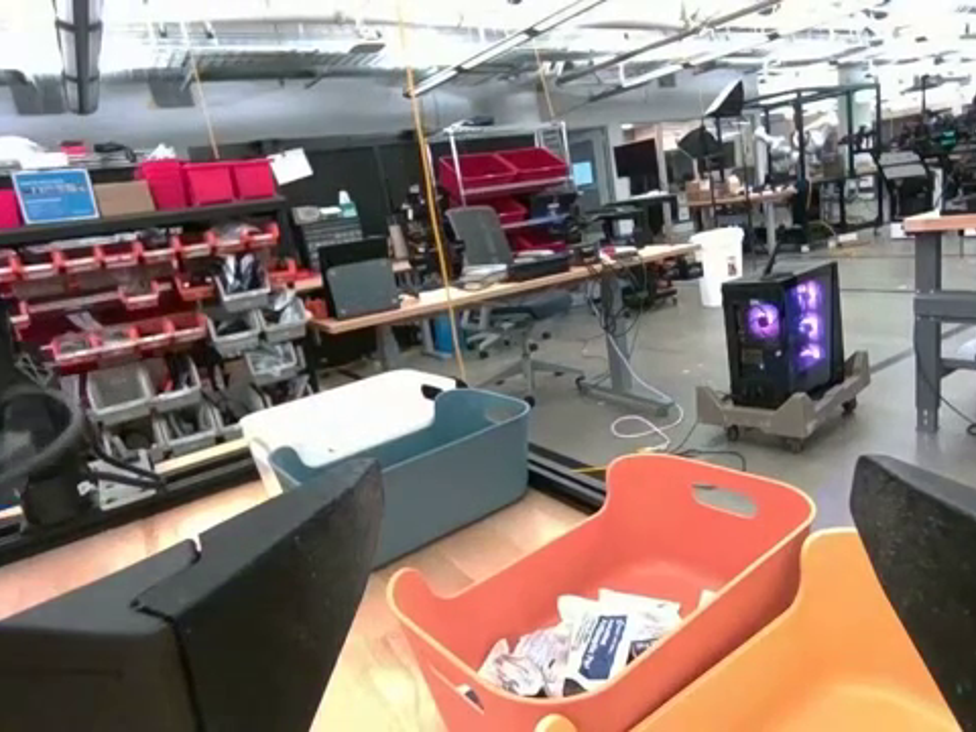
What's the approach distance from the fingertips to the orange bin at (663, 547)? 10.8 inches ahead.
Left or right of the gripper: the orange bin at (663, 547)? Right, no doubt.
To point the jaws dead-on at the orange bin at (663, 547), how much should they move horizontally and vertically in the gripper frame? The gripper should go 2.5 inches to the right and 8.3 inches down.
